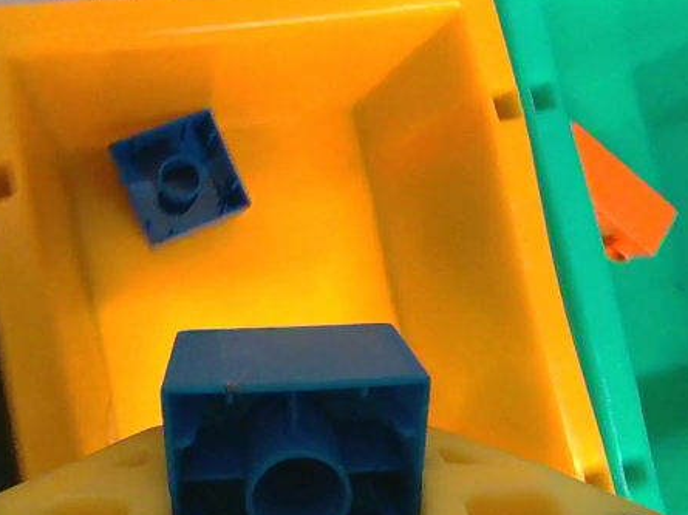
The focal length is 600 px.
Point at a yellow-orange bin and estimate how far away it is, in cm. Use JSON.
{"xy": [361, 96], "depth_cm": 19.5}
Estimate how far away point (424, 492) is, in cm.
7.0
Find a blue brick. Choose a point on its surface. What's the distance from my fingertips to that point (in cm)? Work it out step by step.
Where the fingertips would meet: at (293, 458), depth: about 9.4 cm
Blue brick: at (296, 426), depth: about 7.0 cm
Forward = object depth - fingertip depth = 7.0 - 9.4 = -2.4 cm
Right of the fingertips: about 0.0 cm
Down from the fingertips: about -1.2 cm
Straight-line distance = sqrt(forward^2 + right^2 + down^2) = sqrt((-2.4)^2 + 0.0^2 + (-1.2)^2) = 2.7 cm
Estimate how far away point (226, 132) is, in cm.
20.0
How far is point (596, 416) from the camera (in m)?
0.14
